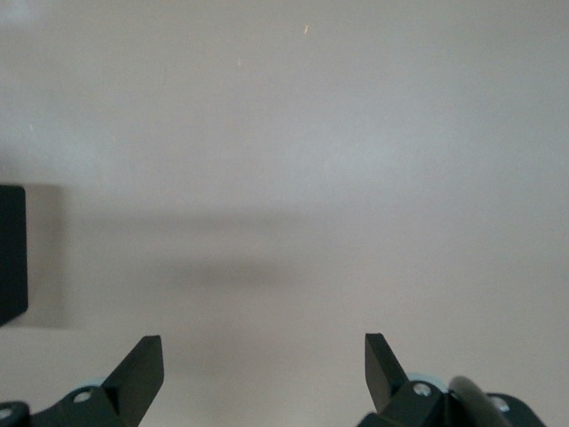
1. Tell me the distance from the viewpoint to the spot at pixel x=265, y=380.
59.3 centimeters
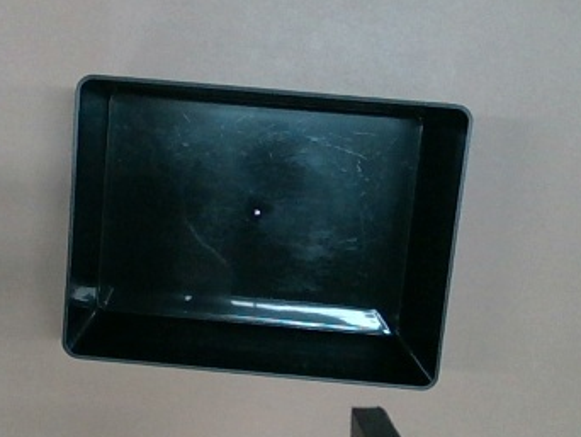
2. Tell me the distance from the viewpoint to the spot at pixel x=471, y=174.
66.2 centimeters
